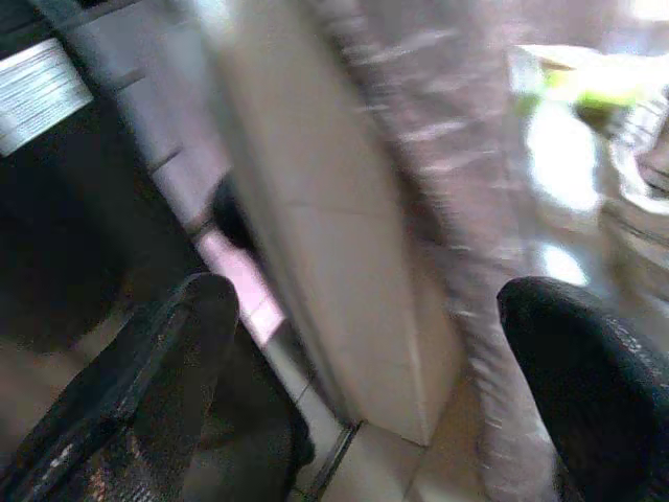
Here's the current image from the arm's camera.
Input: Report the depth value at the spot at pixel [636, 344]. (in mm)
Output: 65 millimetres
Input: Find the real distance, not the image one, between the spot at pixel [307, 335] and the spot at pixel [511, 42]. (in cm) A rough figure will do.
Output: 57 centimetres
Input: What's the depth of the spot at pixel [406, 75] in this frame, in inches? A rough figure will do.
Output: 6 inches
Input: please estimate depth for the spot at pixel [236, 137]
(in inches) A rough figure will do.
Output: 16 inches
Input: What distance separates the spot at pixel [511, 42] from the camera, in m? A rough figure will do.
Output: 0.18 metres
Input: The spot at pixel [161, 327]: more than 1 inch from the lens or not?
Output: Yep
